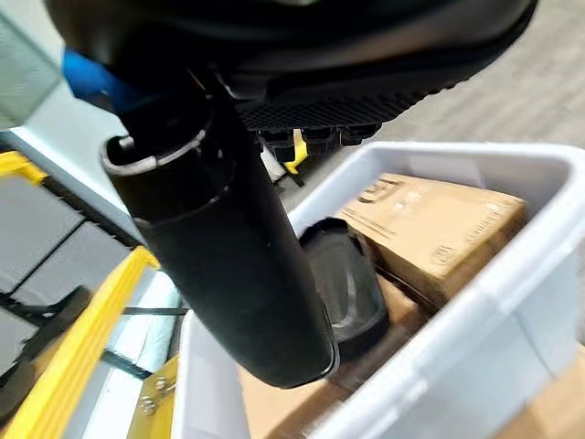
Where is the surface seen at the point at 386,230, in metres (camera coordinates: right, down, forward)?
(0.135, 0.002, 0.390)

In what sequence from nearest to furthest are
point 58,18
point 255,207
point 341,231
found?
1. point 58,18
2. point 255,207
3. point 341,231

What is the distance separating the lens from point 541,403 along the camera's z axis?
0.921ft

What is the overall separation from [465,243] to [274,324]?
280 millimetres

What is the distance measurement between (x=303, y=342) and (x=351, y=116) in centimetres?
6.7

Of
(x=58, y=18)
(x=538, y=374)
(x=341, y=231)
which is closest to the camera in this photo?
(x=58, y=18)

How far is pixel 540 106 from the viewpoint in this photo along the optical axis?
2.900 feet

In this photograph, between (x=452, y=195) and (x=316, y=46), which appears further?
(x=452, y=195)

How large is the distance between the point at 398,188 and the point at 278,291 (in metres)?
0.410

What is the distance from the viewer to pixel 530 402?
275mm

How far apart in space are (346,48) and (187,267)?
0.055m

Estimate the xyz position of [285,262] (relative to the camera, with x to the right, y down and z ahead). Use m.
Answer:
(-0.001, 0.009, 0.072)

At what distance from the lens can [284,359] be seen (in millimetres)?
87

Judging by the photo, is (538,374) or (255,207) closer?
(255,207)

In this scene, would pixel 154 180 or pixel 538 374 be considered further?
pixel 538 374

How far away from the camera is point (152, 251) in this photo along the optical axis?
65mm

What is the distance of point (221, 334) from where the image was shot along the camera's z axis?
79mm

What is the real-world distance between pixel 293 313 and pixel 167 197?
1.82 inches

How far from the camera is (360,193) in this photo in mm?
512

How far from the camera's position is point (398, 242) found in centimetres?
35.4

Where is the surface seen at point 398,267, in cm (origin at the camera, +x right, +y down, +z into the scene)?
(13.9, 5.0, 35.5)

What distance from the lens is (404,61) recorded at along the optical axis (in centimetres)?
4.9

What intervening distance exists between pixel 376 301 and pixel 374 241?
109 millimetres
